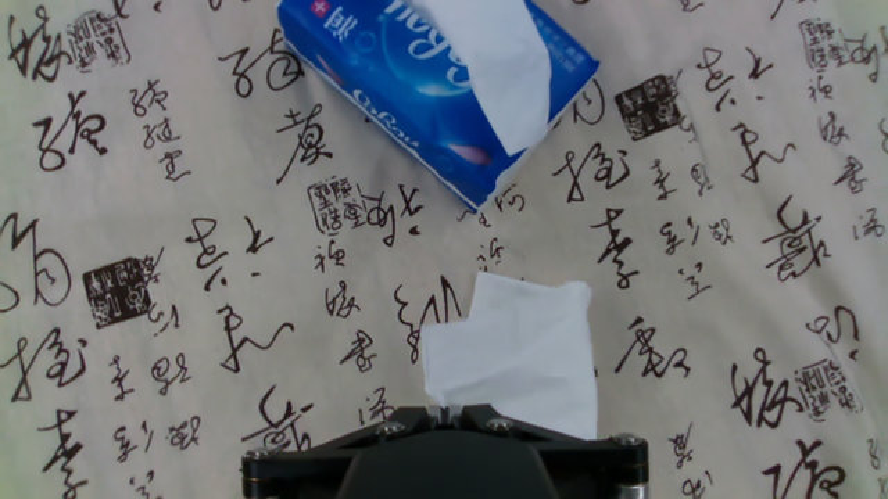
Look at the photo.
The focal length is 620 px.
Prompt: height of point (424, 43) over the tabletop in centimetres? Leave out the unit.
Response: 5.3

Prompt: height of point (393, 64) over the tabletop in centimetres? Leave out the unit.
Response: 4.8

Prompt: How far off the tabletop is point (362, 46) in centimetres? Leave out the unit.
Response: 4.6

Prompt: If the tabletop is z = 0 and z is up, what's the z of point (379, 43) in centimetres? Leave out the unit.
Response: 4.8

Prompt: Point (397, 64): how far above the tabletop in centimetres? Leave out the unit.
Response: 4.8

